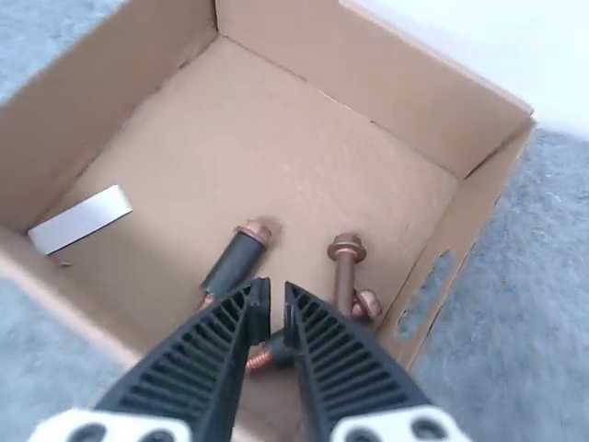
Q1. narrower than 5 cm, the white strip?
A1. Yes

